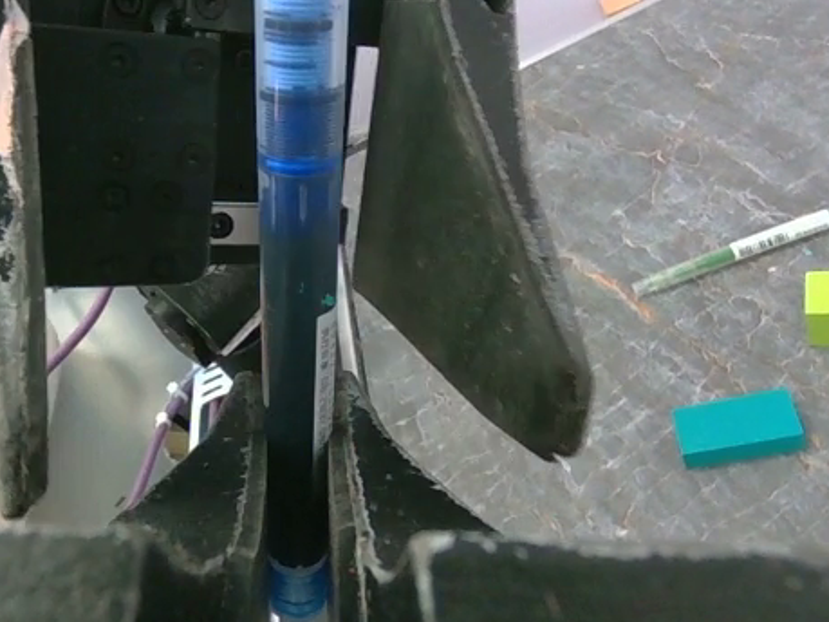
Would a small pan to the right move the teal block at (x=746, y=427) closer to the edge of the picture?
no
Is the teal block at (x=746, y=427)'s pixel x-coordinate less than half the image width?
no
